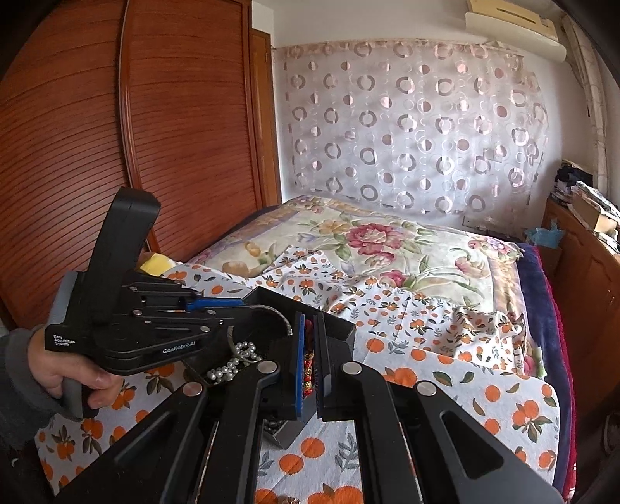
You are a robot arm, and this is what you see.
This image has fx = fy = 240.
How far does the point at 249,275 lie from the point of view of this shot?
32.9 inches
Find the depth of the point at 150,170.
28.8 inches
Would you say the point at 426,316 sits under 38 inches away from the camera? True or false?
True
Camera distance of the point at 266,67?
64.3 inches
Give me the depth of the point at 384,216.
49.6 inches
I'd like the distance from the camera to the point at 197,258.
34.7 inches
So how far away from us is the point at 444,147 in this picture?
57.4 inches
